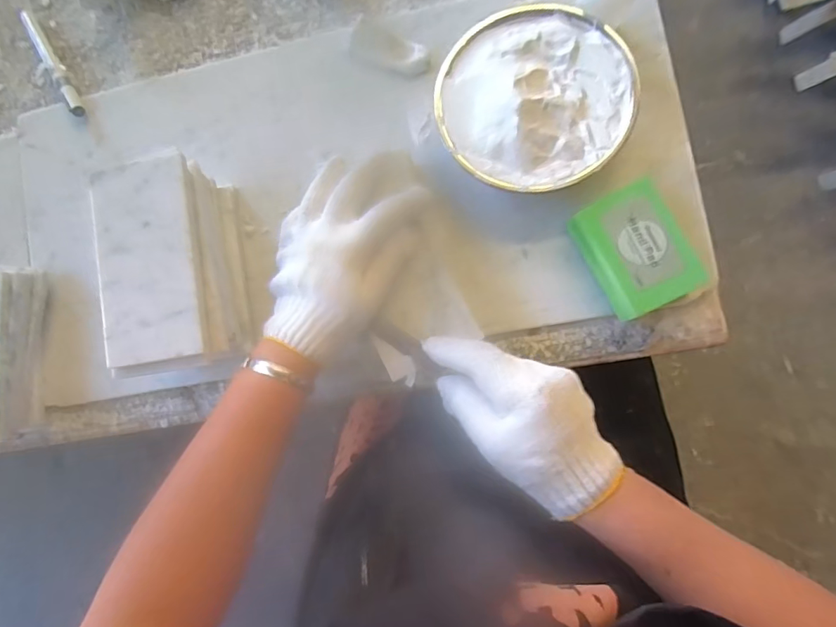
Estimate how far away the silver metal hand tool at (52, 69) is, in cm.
46.7
